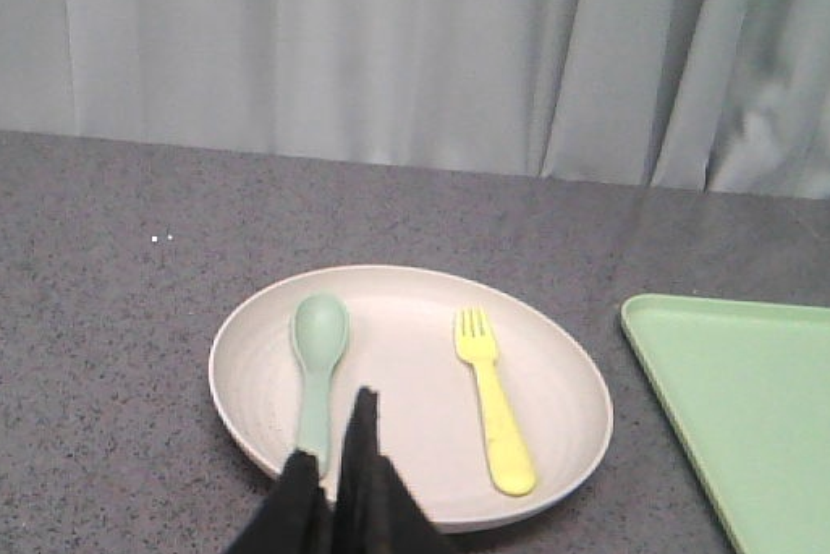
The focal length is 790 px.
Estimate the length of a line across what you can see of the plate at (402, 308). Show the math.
True size ≈ 22.0 cm
Edges: (218, 331), (604, 452)
Size in pixels = √((604 − 218)² + (452 − 331)²) = 405 px
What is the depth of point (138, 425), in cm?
43.3
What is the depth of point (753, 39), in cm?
71.0
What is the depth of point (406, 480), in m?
0.42
